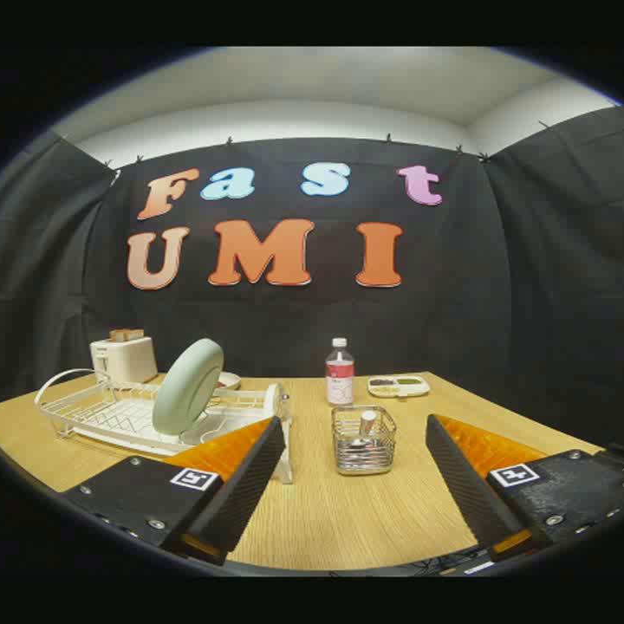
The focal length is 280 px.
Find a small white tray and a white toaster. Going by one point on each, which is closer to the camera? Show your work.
Small white tray: at (399, 386), depth ≈ 71.2 cm
White toaster: at (124, 357), depth ≈ 57.4 cm
Compare the depths: 57.4 < 71.2
Closer to the camera: white toaster
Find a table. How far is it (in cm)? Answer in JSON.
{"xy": [338, 520], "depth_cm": 21.8}
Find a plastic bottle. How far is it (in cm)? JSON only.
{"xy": [339, 373], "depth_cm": 58.9}
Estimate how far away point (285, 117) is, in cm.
99.9
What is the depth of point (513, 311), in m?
0.955
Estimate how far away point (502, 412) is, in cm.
50.4
